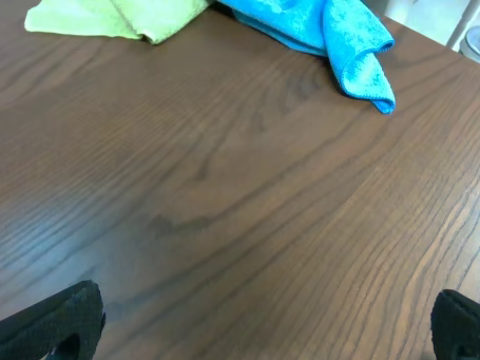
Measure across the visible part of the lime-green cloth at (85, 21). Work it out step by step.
Physical size ≈ 17.4 cm
Edges: (25, 21), (188, 21)
Size in the image = 188 − 25 = 163 px
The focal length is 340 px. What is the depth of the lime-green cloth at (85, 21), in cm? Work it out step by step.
Depth = focal length × physical size / size in the image = 340 × 17.4 / 163 = 36.3 cm
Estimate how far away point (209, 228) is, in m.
0.253
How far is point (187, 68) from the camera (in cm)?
35.2
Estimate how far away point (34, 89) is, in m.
0.316
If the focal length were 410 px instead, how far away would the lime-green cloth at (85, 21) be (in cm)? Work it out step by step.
Depth = focal length × physical size / size in the image = 410 × 17.4 / 163 = 43.8 cm
